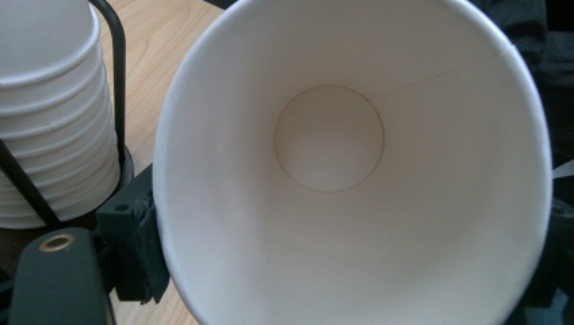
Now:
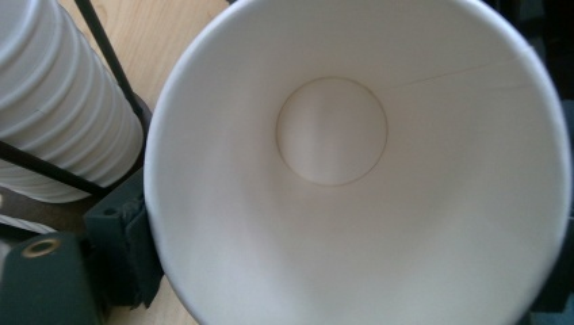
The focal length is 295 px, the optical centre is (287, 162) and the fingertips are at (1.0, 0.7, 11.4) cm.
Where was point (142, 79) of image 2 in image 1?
[132, 133]
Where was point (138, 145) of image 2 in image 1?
[111, 188]
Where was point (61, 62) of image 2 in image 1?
[85, 93]
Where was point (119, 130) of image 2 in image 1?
[101, 168]
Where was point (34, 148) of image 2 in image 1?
[24, 158]
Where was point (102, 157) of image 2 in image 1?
[76, 187]
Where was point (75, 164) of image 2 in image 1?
[49, 186]
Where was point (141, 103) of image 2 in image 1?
[126, 152]
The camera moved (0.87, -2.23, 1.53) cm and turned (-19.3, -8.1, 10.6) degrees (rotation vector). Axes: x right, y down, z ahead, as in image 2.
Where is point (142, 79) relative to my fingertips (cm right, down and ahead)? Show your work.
Same point in image 1: (132, 133)
Lens distortion: small
Corrected for the turn = (132, 133) rotated by (19.3, 8.1, -10.6) degrees = (161, 58)
Shift in y = 58 - 79 = -21 px
Pixels from centre = 58 - 162 = -104 px
Depth = (focal length * move down - pixels from centre * move ahead) / shift = (295 * (-2.23) - (-104) * 1.53) / (-21) = (-657.85 - (-159.12)) / (-21) = -498.73 / (-21) = 23.7 cm
Right of the camera = (x - centre x) * depth / focal length = (142 - 287) * 23.7 / 295 = -11.6 cm
Down from the camera = (y - centre y) * depth / focal length = (79 - 162) * 23.7 / 295 = -6.7 cm
Offset = (right, down, depth) - fingertips = (-11.6, -6.7, 23.7) - (1.0, 0.7, 11.4) = (-12.6, -7.4, 12.3) cm
Between the fingers? no
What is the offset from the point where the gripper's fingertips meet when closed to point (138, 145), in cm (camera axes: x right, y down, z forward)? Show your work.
Same point in image 1: (111, 188)
Lens distortion: small
Corrected for the turn = (111, 188) rotated by (19.3, 8.1, -10.6) degrees = (160, 116)
Shift in y = 116 - 145 = -29 px
Pixels from centre = 116 - 162 = -46 px
Depth = (focal length * move down - pixels from centre * move ahead) / shift = (295 * (-2.23) - (-46) * 1.53) / (-29) = (-657.85 - (-70.38)) / (-29) = -587.47 / (-29) = 20.3 cm
Right of the camera = (x - centre x) * depth / focal length = (138 - 287) * 20.3 / 295 = -10.3 cm
Down from the camera = (y - centre y) * depth / focal length = (145 - 162) * 20.3 / 295 = -1.2 cm
Offset = (right, down, depth) - fingertips = (-10.3, -1.2, 20.3) - (1.0, 0.7, 11.4) = (-11.3, -1.9, 8.9) cm
Between the fingers? no
